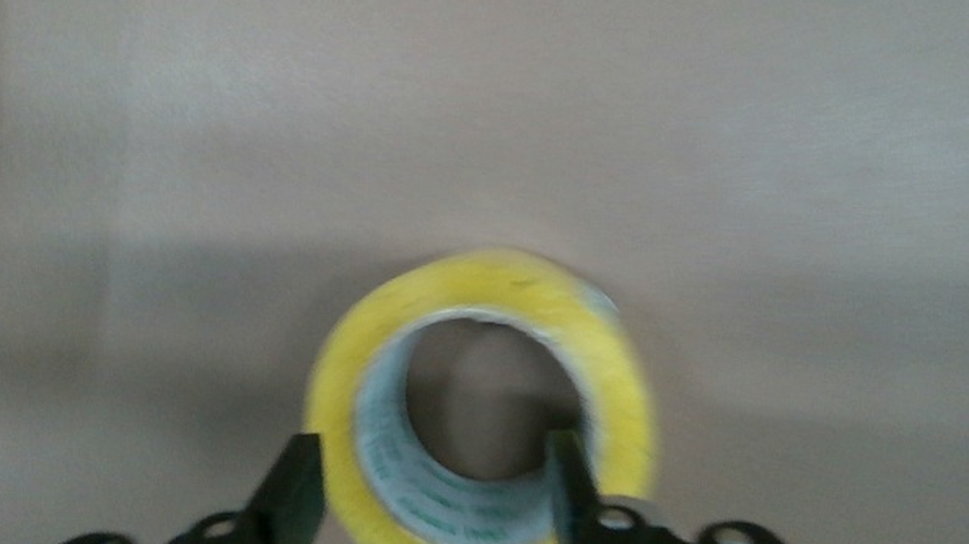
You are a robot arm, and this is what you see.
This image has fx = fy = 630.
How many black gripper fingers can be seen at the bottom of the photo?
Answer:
Two
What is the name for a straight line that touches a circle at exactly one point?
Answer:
A tangent
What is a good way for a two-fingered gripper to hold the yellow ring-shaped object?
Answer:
Put one finger through the hole and the other outside the ring, then squeeze the wall gently.
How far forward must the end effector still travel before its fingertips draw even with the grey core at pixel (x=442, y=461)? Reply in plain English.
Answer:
6.4 cm or so.
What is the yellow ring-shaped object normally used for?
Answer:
It is used for sealing boxes and sticking things together.
